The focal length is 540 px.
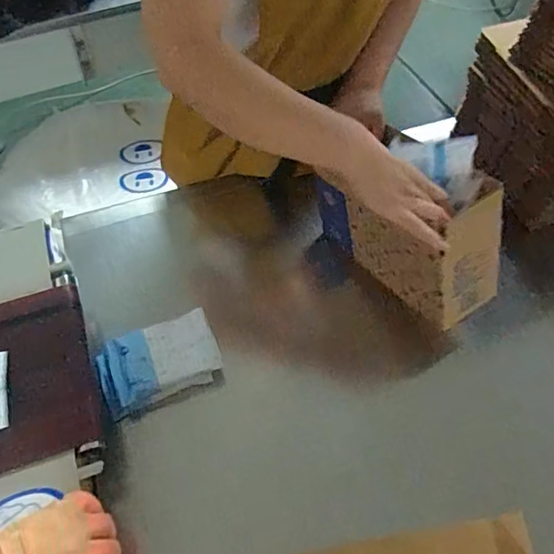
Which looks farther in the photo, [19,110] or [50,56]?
[19,110]

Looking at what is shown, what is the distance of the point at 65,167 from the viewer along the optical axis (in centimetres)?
116.2

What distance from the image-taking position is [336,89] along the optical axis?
0.756 metres

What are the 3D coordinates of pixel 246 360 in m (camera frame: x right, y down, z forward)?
(-0.061, 0.148, 1.054)

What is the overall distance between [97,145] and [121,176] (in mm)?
137

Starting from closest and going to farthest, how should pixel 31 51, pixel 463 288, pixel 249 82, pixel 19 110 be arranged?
pixel 249 82, pixel 463 288, pixel 31 51, pixel 19 110

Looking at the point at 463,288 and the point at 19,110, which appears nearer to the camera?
the point at 463,288

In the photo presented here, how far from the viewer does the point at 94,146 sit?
1163 millimetres

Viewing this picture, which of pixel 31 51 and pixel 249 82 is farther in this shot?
pixel 31 51

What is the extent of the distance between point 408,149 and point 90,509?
0.501 meters

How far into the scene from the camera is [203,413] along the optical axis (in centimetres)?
125.3

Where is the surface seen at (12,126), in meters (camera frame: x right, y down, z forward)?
(-0.889, -0.507, 1.704)

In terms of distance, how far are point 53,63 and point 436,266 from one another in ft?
3.052

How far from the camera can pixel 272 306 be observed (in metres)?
0.991

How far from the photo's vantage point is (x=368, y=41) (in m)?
0.718

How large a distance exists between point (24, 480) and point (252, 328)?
506 millimetres

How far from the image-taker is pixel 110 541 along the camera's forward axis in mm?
571

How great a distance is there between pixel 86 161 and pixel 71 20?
321 mm

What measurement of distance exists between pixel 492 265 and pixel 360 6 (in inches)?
14.11

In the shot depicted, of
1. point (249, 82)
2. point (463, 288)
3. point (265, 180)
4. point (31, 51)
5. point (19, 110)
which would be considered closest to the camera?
point (249, 82)

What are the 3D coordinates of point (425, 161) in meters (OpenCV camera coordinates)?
(0.165, -0.133, 0.613)

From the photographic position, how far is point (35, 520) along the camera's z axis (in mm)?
549

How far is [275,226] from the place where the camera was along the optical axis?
35.64 inches
